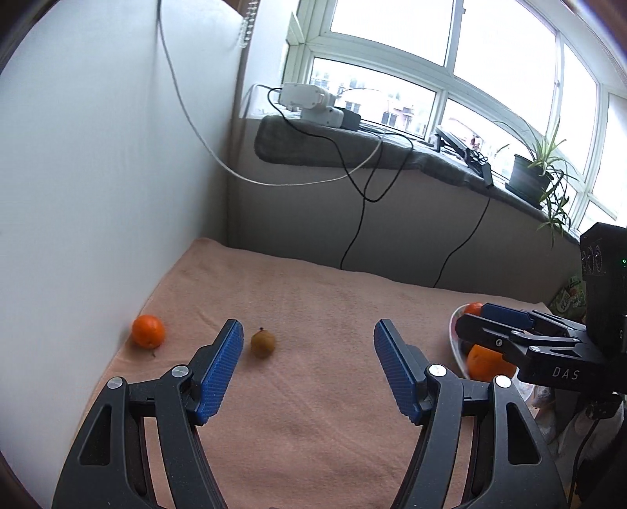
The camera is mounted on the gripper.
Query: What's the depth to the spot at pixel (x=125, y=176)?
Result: 16.4cm.
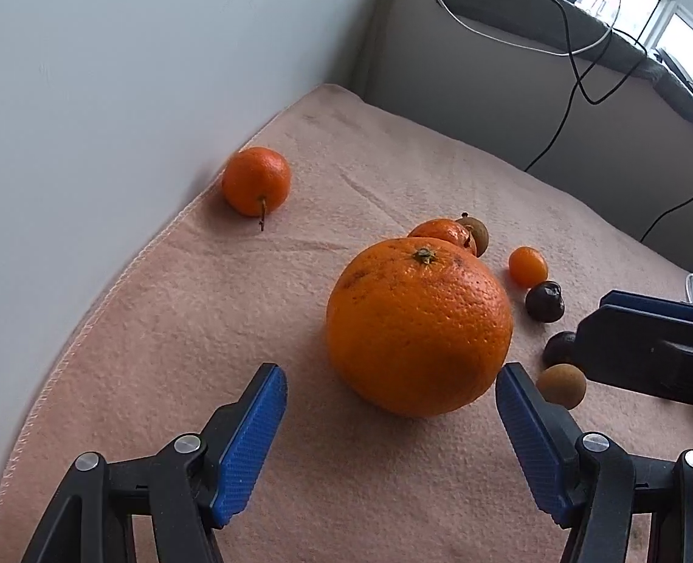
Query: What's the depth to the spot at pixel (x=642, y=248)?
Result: 32.1cm.
